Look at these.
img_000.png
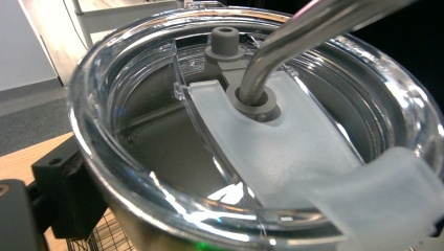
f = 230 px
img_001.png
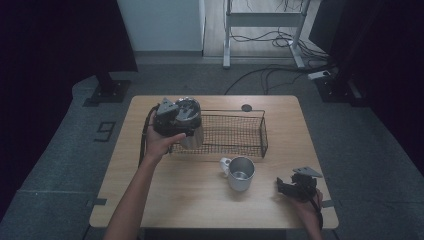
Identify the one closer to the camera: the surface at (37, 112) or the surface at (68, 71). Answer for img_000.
surface at (37, 112)

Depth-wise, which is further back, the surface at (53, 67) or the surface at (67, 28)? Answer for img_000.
surface at (67, 28)

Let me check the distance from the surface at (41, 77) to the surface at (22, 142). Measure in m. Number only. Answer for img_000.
0.51

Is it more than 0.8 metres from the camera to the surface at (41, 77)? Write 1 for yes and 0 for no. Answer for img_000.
1

